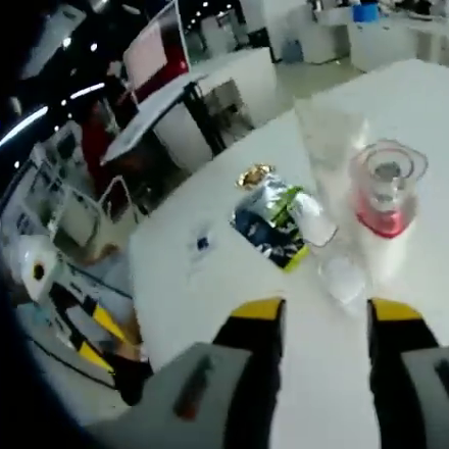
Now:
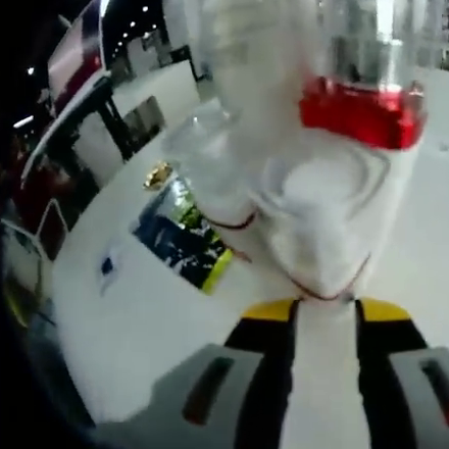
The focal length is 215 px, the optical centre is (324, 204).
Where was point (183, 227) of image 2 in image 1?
[273, 225]
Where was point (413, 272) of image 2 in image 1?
[417, 286]
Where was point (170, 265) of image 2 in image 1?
[261, 251]
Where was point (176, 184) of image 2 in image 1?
[267, 189]
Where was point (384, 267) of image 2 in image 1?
[399, 278]
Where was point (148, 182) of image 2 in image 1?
[240, 181]
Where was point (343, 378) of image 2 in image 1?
[354, 338]
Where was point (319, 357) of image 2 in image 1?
[345, 323]
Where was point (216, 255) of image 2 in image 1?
[297, 249]
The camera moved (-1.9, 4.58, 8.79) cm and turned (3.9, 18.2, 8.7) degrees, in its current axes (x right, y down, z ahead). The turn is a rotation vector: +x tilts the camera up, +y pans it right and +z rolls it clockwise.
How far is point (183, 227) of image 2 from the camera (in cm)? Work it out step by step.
Same point in image 1: (273, 225)
Lens distortion: too large to triangulate
Estimated depth ≈ 17.9 cm
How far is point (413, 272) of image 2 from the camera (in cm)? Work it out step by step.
Same point in image 1: (417, 286)
Lens distortion: too large to triangulate
Estimated depth ≈ 14.8 cm
